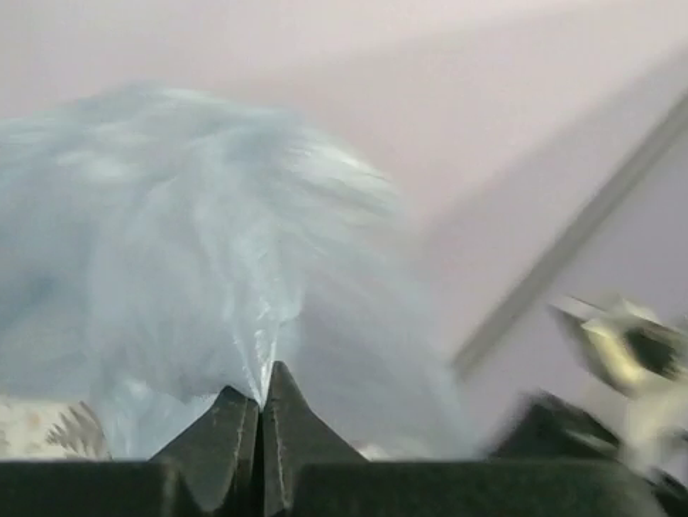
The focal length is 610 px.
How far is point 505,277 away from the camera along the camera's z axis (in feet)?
3.535

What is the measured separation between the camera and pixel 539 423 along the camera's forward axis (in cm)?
28.0

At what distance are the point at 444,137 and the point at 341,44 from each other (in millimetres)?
211

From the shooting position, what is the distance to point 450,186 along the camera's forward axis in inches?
35.61

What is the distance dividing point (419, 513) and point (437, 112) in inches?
32.30

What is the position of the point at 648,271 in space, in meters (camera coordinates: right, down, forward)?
(0.455, 0.022, 0.971)

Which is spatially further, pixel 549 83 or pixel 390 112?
pixel 549 83

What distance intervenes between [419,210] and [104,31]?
49.2 centimetres

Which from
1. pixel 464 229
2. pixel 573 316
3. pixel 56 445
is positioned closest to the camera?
pixel 573 316

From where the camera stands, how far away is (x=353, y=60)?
0.727 metres

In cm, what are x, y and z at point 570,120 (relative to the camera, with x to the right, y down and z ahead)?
(32.0, -19.6, 92.1)

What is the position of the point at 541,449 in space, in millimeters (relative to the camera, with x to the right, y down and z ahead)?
(85, 84, 273)

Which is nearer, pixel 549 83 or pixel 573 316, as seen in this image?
pixel 573 316

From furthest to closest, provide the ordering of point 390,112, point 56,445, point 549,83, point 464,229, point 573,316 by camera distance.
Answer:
1. point 464,229
2. point 549,83
3. point 390,112
4. point 56,445
5. point 573,316

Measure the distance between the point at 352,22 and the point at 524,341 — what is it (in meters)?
0.640

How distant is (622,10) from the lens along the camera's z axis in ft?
2.763

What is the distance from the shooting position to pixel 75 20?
1.892 ft

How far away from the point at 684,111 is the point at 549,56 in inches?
10.98

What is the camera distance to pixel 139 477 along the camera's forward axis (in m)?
0.033

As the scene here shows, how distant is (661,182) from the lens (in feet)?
3.257

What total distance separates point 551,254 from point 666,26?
372mm

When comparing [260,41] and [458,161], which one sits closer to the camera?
[260,41]

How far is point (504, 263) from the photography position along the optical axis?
1051 millimetres
